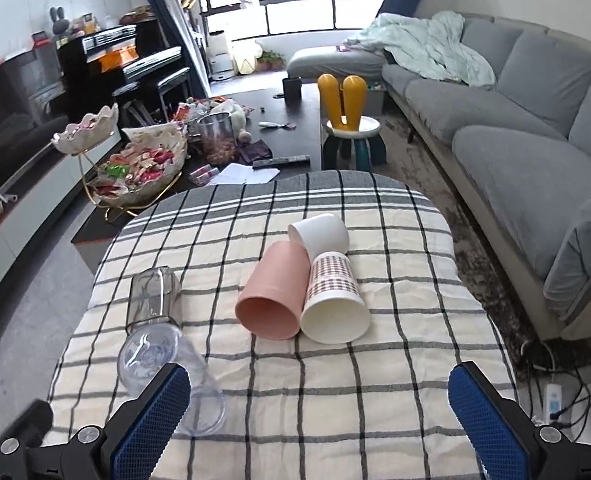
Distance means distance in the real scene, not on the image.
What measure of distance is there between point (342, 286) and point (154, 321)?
0.698 feet

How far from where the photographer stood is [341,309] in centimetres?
32.1

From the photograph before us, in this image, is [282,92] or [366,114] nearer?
[282,92]

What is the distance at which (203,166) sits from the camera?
35.07 inches

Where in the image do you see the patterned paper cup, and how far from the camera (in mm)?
[335, 302], 315 mm

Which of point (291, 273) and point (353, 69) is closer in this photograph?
point (291, 273)

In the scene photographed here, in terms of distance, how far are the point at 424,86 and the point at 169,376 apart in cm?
172.7

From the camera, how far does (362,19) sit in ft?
12.605

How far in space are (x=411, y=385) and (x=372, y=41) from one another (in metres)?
2.560

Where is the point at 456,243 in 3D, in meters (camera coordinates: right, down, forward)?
(0.608, 0.002, 1.128)

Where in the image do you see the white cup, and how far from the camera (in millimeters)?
(320, 234), 403 millimeters

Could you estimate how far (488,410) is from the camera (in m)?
0.071

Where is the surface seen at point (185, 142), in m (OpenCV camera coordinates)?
(-0.282, -0.254, 0.782)

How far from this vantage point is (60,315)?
3.631 feet

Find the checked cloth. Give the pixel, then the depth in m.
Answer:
(314,440), 0.265 m

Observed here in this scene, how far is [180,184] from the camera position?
868 millimetres

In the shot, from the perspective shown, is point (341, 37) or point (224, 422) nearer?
point (224, 422)

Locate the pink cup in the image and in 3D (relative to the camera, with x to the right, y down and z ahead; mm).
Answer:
[275,289], at (-21, 50, 330)

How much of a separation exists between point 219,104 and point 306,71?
1.493m

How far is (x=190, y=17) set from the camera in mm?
3421

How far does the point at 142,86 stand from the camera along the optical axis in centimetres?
229.4
